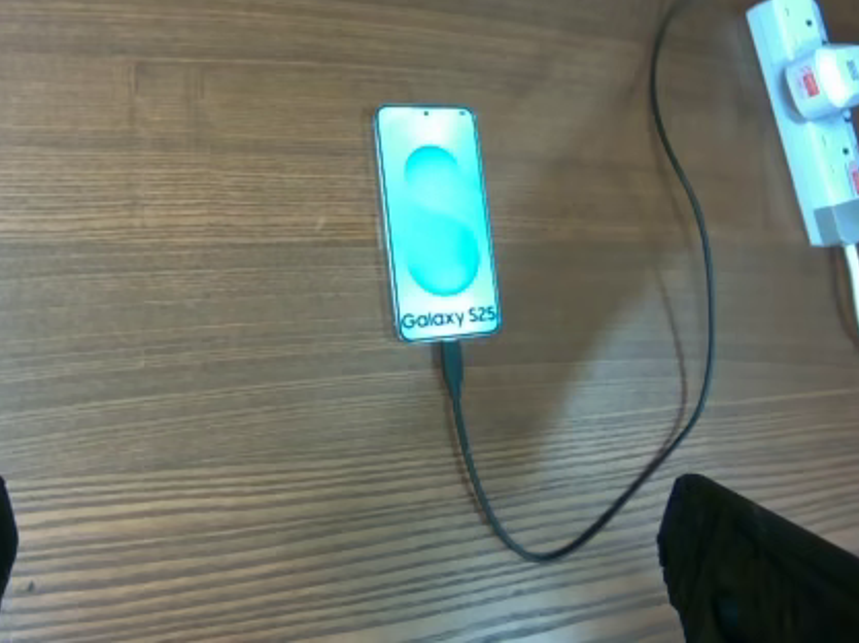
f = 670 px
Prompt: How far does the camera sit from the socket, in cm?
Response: ~52.0 centimetres

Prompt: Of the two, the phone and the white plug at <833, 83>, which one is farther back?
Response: the white plug

